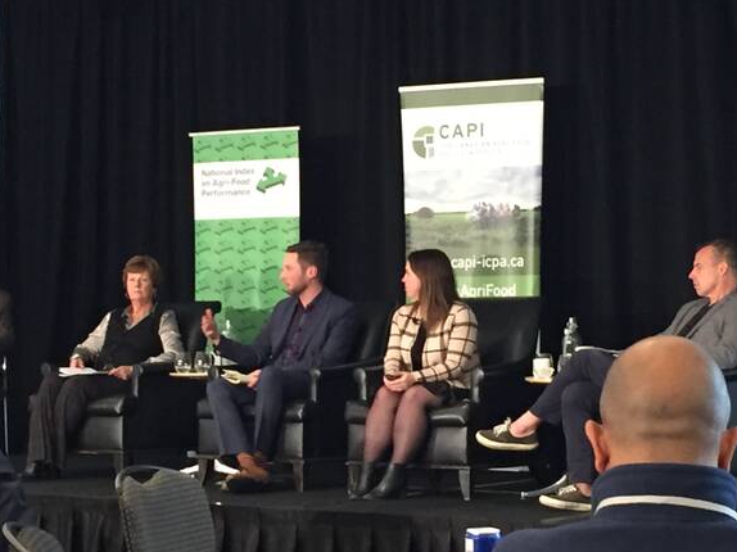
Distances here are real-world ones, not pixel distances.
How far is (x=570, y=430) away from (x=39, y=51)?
4.97 meters

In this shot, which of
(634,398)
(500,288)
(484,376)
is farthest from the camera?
(500,288)

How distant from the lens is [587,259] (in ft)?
27.4

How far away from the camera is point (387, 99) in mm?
8994

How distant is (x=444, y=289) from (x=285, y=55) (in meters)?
2.65

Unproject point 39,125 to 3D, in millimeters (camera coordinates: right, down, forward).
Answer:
(-1964, -900, 10269)

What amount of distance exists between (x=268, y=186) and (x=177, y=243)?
0.92m

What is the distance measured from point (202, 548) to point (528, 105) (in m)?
5.17

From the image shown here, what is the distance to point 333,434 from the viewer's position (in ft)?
24.2

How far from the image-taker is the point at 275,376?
7.27 meters

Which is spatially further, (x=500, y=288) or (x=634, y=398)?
(x=500, y=288)

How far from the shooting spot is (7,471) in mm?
3493

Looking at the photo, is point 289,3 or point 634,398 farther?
point 289,3

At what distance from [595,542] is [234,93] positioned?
773 cm

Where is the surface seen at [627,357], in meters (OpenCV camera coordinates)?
(0.32, 0.10, 2.13)

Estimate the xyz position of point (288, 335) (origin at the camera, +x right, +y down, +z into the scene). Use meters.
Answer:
(-0.36, 0.27, 7.70)

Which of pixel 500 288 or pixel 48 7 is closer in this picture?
pixel 500 288

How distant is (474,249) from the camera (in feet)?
27.2

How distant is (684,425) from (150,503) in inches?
51.9

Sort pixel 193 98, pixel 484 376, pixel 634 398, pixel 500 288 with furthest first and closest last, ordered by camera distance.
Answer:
1. pixel 193 98
2. pixel 500 288
3. pixel 484 376
4. pixel 634 398

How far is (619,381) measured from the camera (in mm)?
2110

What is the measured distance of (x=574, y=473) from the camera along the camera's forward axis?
21.4 feet

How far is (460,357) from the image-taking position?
22.9 ft
